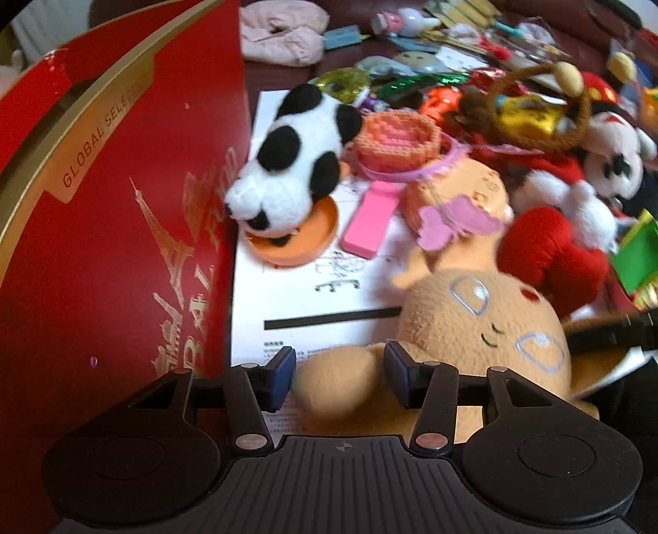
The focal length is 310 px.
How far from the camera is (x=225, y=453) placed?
5.7 cm

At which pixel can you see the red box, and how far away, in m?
(115, 230), 0.104 m

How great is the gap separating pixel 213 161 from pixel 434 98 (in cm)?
27.7

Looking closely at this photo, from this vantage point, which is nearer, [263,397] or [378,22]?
[263,397]

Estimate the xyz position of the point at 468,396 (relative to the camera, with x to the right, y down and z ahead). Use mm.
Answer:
(43, 40, 90)

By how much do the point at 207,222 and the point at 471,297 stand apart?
206 mm

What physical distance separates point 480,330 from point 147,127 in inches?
7.98

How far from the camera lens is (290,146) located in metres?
0.234

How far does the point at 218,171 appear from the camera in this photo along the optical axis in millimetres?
254

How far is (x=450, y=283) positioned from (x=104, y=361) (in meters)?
0.182

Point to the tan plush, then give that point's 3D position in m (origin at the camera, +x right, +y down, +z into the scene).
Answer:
(473, 325), at (0.072, 0.026, 0.152)

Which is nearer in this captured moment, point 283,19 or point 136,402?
point 136,402

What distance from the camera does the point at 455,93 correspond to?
32.4cm

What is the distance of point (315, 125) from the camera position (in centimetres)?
24.8

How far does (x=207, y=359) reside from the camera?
222 millimetres

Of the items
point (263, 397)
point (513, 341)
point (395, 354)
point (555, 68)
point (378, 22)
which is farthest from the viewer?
point (378, 22)

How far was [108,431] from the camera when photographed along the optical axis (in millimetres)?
52

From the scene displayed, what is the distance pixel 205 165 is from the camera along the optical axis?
0.714ft

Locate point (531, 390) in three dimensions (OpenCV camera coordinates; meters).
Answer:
(0.059, 0.035, 0.076)
